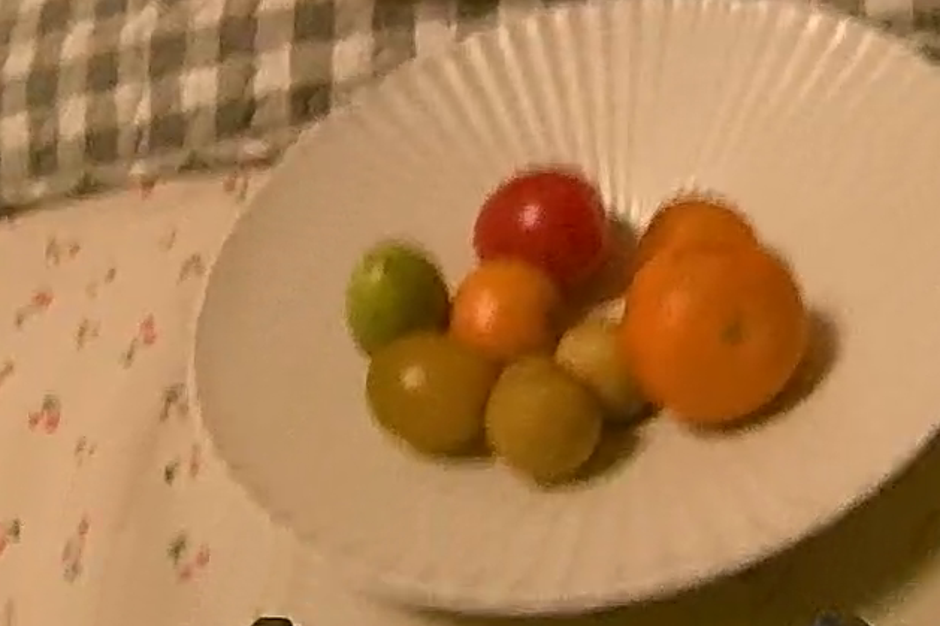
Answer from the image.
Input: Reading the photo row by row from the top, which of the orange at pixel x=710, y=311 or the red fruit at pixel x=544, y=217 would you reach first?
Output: the red fruit
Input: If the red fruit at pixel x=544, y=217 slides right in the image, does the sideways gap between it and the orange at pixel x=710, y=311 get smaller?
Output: yes
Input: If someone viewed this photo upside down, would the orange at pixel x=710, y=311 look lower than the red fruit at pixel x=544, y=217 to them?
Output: no
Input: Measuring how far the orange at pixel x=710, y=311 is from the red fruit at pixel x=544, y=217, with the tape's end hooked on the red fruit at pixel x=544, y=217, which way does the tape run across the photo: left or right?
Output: right
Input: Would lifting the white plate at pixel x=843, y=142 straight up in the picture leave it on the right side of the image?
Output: yes
